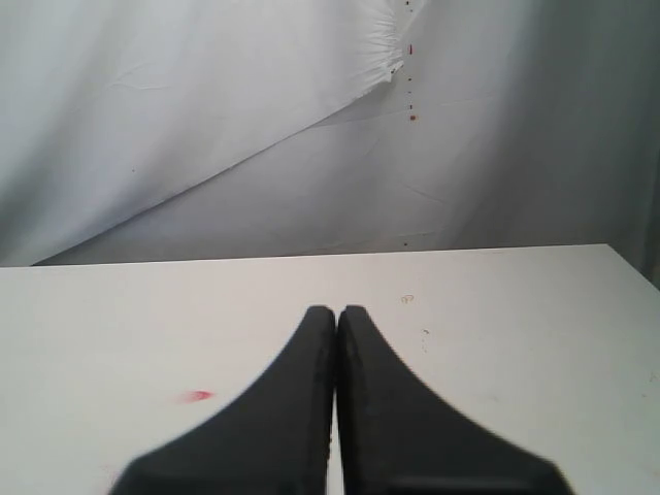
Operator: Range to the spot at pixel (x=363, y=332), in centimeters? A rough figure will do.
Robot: Approximately 10 centimeters
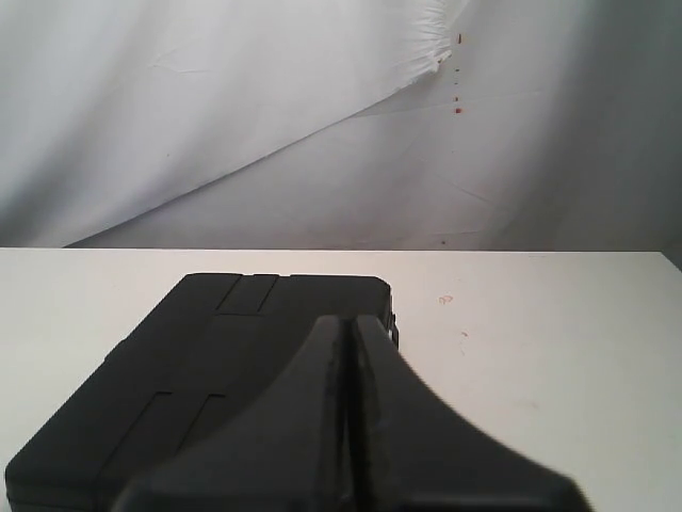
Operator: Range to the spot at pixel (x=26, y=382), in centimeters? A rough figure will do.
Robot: Approximately 48 centimeters
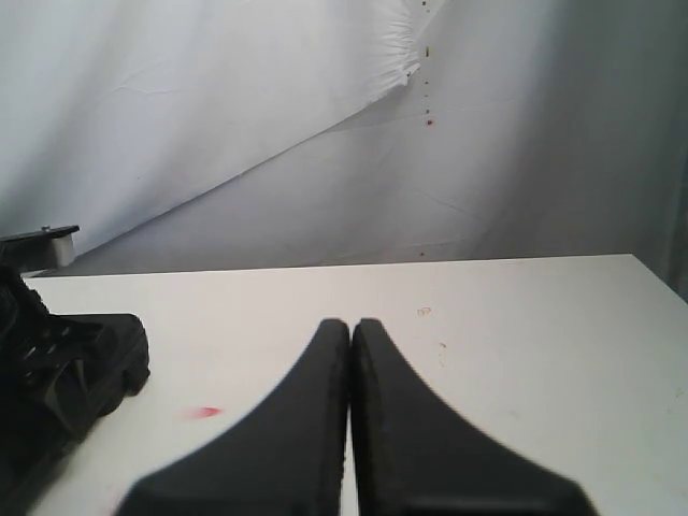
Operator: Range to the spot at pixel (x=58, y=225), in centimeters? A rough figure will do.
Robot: Approximately 103 centimeters
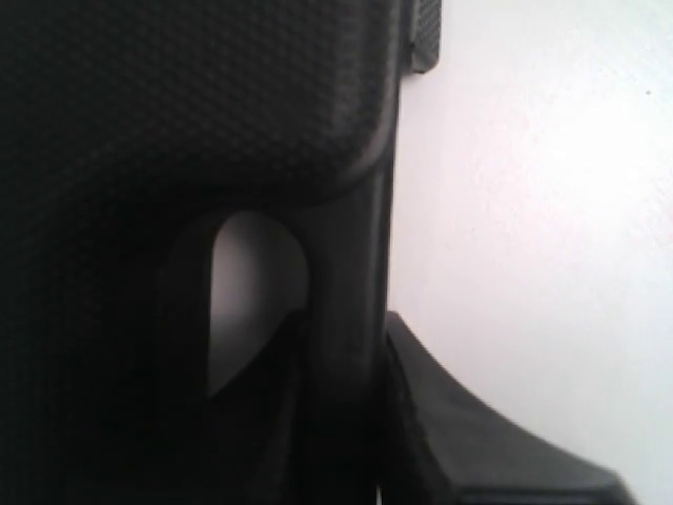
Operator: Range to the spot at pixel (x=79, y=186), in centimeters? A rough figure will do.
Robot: Approximately 7 centimeters
